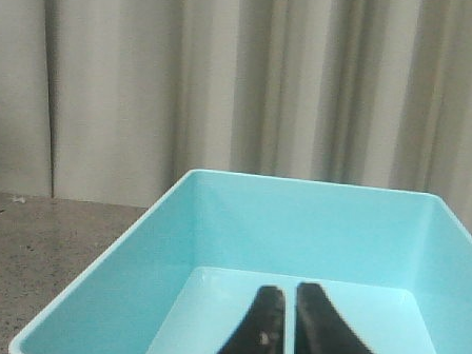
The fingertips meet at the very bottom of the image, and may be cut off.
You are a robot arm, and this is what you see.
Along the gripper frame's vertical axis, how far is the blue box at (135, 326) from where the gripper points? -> 131 millimeters down
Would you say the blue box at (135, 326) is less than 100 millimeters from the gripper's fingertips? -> no
